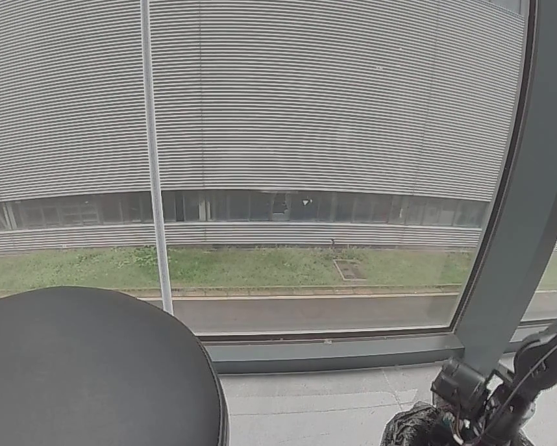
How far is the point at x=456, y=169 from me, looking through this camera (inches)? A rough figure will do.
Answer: 31 inches
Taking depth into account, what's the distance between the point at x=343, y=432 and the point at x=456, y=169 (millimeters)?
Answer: 655 millimeters
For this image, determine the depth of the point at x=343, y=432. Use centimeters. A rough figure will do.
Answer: 65 centimeters
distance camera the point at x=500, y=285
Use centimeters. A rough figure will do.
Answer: 78 centimeters
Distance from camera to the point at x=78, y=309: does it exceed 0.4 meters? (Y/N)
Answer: N
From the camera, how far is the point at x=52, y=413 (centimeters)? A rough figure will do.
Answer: 17 centimeters
